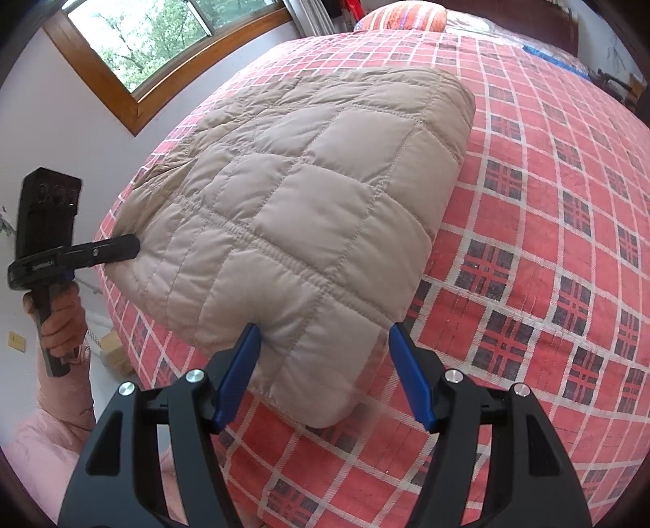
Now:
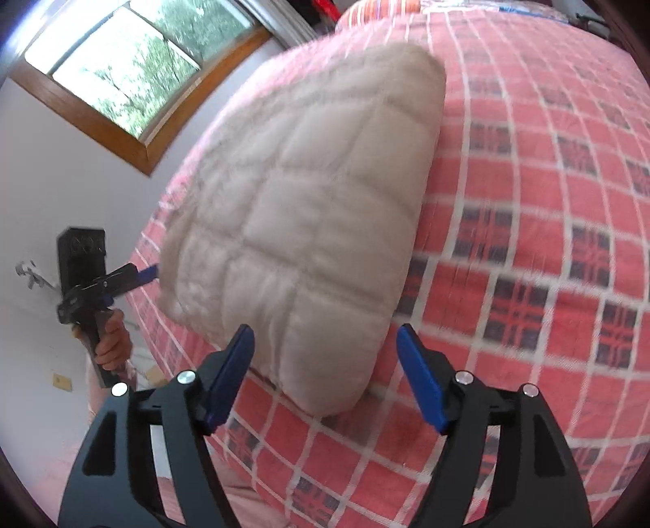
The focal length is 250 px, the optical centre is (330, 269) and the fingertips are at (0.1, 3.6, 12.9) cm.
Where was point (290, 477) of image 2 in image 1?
[267, 478]
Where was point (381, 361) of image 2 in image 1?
[375, 374]
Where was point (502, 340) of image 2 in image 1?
[488, 368]
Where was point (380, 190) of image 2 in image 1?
[410, 211]
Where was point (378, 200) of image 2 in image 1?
[409, 220]
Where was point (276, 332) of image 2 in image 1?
[288, 336]
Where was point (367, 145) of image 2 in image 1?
[405, 163]
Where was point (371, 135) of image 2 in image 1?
[410, 154]
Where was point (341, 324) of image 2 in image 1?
[361, 339]
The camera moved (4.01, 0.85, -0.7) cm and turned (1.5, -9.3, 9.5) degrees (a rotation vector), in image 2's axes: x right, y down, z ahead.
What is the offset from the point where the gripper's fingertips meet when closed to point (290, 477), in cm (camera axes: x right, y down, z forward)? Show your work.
Match in image 1: (267, 478)
Lens distortion: too large to triangulate
Depth by eye ≈ 17.7 cm
Right of the camera ≈ -3.9 cm
Down from the camera ≈ 20.1 cm
From the fingertips = (right, down, depth) - fingertips = (-3.9, 20.1, 17.7) - (0.1, 3.6, 12.9) = (-4.0, 16.5, 4.8) cm
Between the fingers? no
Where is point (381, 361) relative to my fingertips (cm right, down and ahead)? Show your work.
Match in image 1: (375, 374)
Lens distortion: small
Corrected for the turn = (375, 374) rotated by (-1.5, 9.3, -9.5) degrees = (438, 374)
Disparity in x = 438 - 381 = 57 px
Pixels from centre = 438 - 330 = 108 px
Depth = (focal length * move right - pixels from centre * move ahead) / disparity = (250 * 4.01 - 108 * (-0.7)) / 57 = (1002.5 - (-75.6)) / 57 = 1078.1 / 57 = 18.9 cm
Right of the camera ≈ 4.1 cm
Down from the camera ≈ 7.4 cm
From the fingertips = (right, down, depth) - fingertips = (4.1, 7.4, 18.9) - (0.1, 3.6, 12.9) = (4.0, 3.8, 6.0) cm
Between the fingers? no
